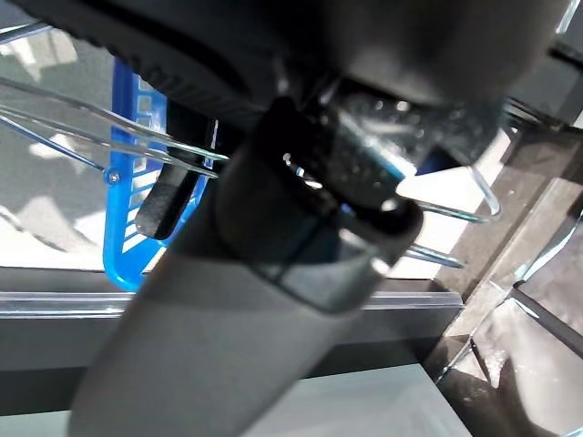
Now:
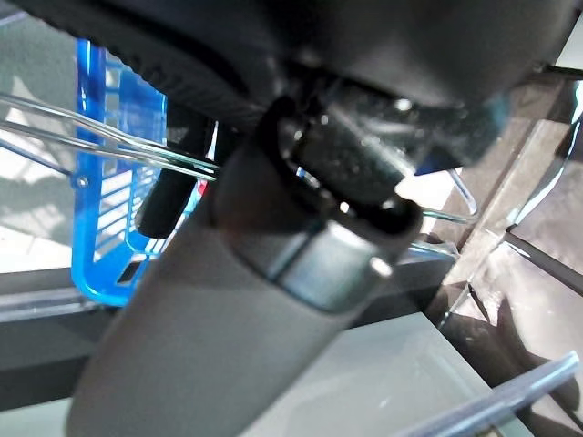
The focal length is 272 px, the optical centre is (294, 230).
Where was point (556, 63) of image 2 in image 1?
[573, 124]
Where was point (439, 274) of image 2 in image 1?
[441, 324]
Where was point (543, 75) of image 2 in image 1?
[560, 134]
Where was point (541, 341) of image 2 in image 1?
[545, 411]
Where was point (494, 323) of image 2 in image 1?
[495, 385]
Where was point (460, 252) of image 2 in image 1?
[465, 303]
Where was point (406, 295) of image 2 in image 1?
[404, 343]
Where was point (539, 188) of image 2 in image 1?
[550, 246]
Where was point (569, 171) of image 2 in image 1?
[580, 232]
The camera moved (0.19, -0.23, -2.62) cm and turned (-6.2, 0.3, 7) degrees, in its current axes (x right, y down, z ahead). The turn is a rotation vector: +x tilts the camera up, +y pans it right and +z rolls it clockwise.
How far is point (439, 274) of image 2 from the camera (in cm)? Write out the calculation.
In image 1: (441, 324)
Lens distortion: small
With the camera's turn undone = (441, 324) rotated by (6.2, -0.3, -7) degrees = (444, 274)
Disparity in x = 444 - 439 = 5 px, too small to triangulate
Depth ≈ 94.8 cm
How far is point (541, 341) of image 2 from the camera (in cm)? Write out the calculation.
In image 1: (545, 411)
Lens distortion: small
With the camera's turn undone = (545, 411) rotated by (6.2, -0.3, -7) degrees = (546, 342)
Disparity in x = 546 - 541 = 5 px, too small to triangulate
Depth ≈ 87.7 cm
